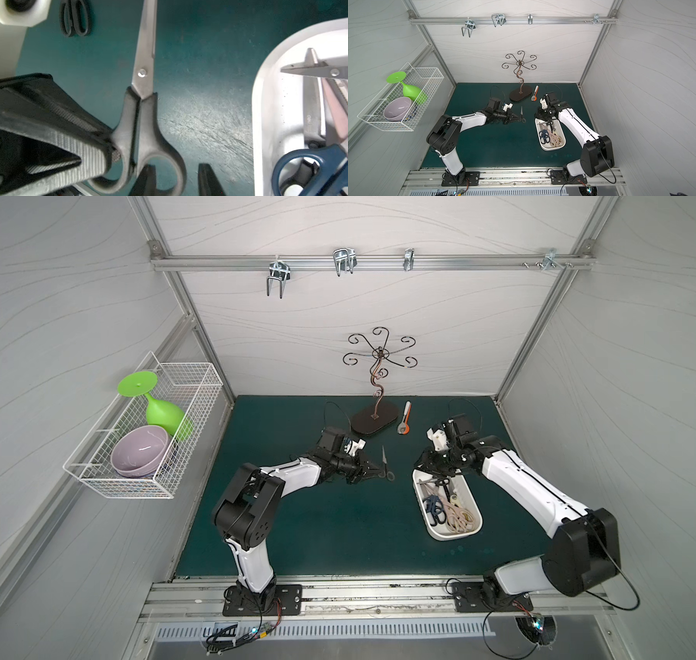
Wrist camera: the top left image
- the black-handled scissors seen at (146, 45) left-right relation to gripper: left
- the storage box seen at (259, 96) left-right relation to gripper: right
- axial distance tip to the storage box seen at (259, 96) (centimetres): 5.1
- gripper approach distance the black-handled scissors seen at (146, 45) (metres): 0.035
